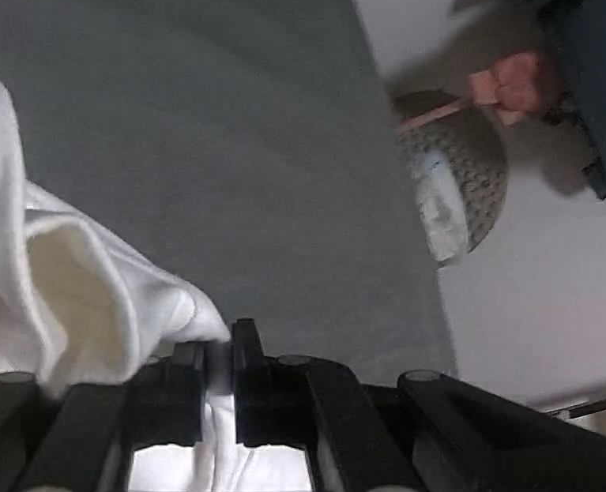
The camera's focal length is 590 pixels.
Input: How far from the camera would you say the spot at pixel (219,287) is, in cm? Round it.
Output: 26 cm.
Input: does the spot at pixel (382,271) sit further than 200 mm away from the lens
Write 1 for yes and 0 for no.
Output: 1
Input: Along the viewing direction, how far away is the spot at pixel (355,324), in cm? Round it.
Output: 36 cm.
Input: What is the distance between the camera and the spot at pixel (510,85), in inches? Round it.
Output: 45 in.
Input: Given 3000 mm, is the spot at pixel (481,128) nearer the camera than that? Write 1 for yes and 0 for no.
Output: 1
